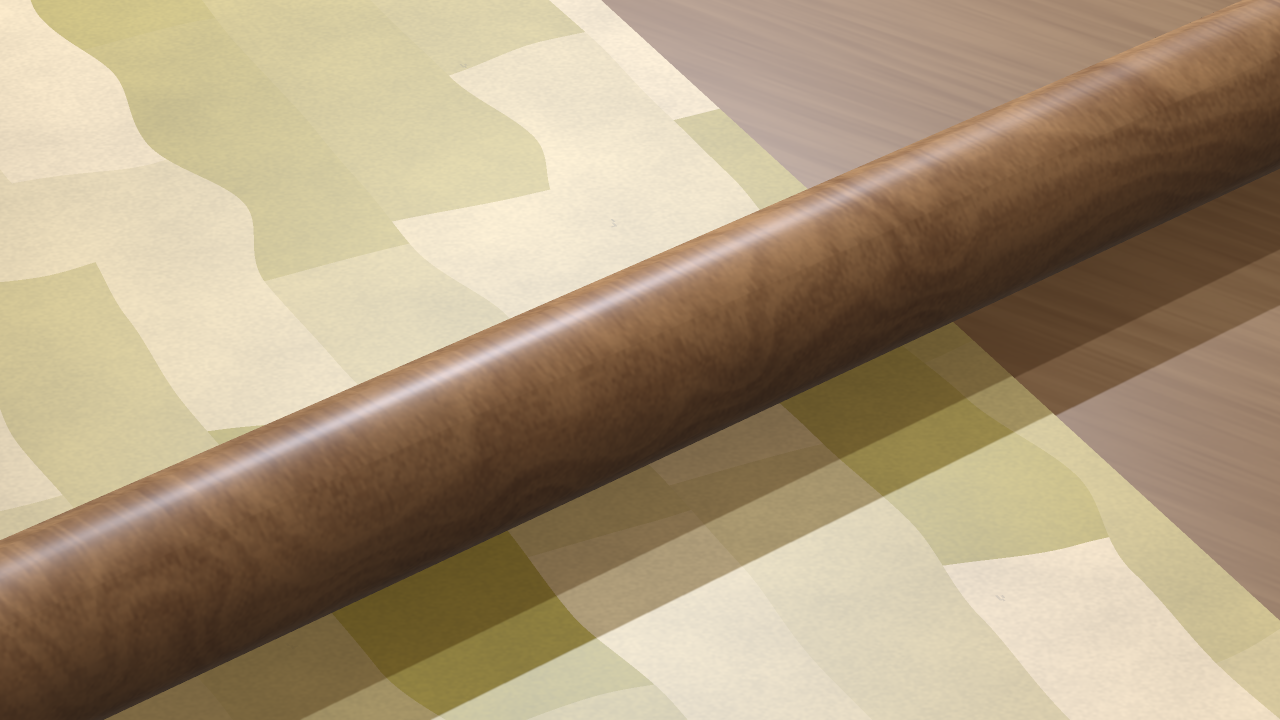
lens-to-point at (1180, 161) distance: 652 mm
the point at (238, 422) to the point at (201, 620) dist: 71 mm
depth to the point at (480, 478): 578 mm
